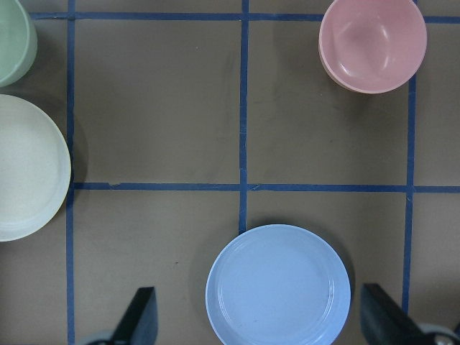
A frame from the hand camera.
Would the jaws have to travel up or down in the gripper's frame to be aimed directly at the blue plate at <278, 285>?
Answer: down
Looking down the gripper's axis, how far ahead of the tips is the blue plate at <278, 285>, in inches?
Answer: 12.1 inches
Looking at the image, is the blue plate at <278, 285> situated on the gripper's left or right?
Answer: right
